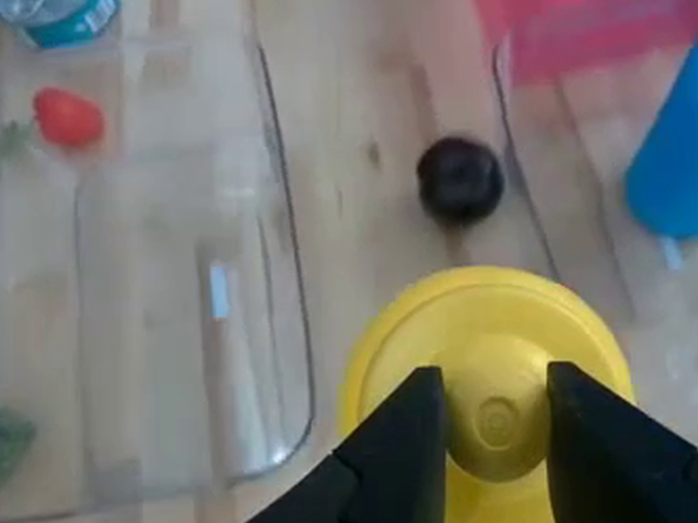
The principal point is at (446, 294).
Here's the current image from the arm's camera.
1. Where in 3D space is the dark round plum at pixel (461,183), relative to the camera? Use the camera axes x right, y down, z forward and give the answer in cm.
1.2, -6.3, 42.1
